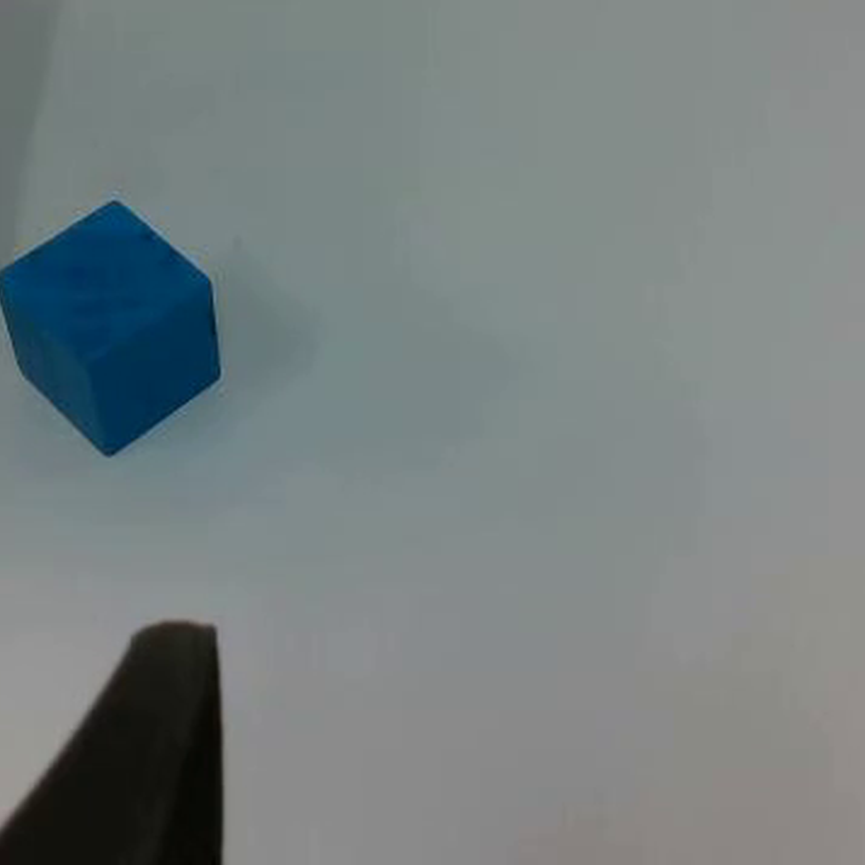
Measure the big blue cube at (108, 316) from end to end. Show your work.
True span ≈ 6.7 cm
Edges: (51, 239), (177, 408)
Span in pixels = √((177 − 51)² + (408 − 239)²) = 211 px
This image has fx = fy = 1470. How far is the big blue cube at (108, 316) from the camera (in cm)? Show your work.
Distance = focal length × true span ÷ span in pixels = 1470 × 6.7 ÷ 211 = 46.7 cm
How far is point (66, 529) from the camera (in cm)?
45.0
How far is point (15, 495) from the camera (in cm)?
45.8
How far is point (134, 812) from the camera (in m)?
0.087
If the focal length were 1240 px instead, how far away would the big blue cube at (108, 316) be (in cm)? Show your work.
Distance = focal length × true span ÷ span in pixels = 1240 × 6.7 ÷ 211 = 39.4 cm
